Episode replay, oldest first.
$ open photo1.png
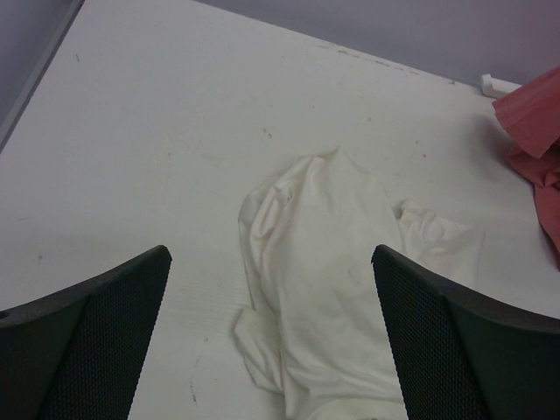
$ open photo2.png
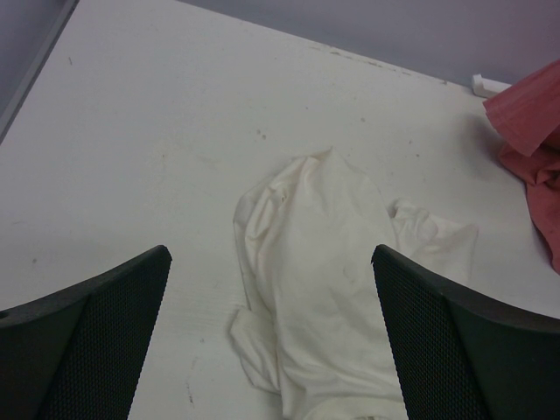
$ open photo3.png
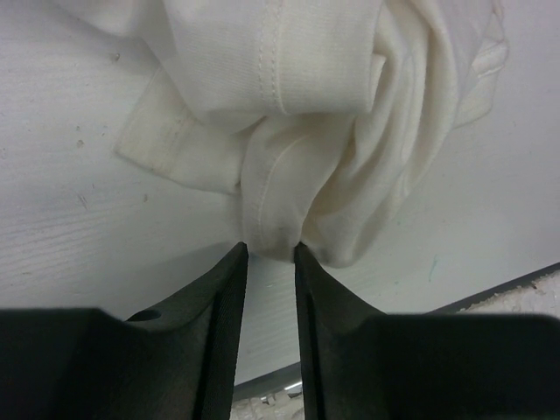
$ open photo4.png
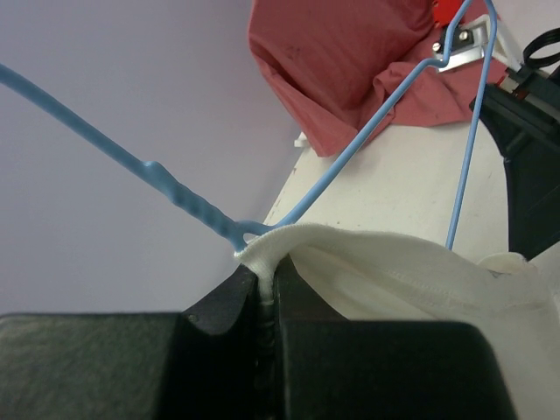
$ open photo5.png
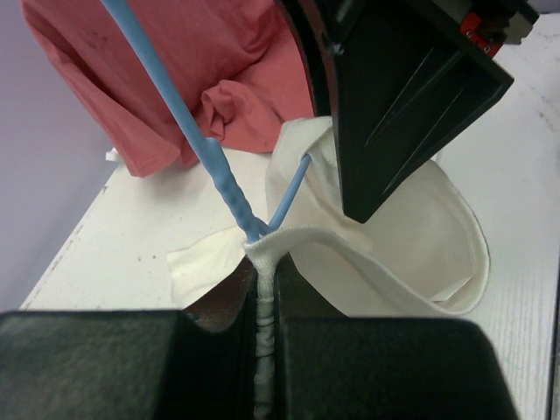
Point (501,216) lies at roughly 0.385 m from the camera.
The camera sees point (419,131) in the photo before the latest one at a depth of 0.600 m.
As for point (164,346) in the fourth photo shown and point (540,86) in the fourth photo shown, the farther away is point (540,86) in the fourth photo shown.
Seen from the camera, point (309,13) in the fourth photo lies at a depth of 0.535 m.
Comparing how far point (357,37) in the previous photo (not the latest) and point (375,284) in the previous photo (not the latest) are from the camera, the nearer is point (375,284) in the previous photo (not the latest).
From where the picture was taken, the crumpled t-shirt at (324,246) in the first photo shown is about 0.370 m away.
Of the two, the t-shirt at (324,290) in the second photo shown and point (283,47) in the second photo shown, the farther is point (283,47) in the second photo shown.
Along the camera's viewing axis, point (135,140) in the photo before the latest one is 0.629 m out.
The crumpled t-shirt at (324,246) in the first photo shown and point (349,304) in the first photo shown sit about 0.065 m from each other.
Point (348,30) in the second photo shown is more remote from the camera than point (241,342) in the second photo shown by 0.269 m.
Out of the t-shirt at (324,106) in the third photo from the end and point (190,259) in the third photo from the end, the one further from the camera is point (190,259) in the third photo from the end.
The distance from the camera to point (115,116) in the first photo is 0.444 m.
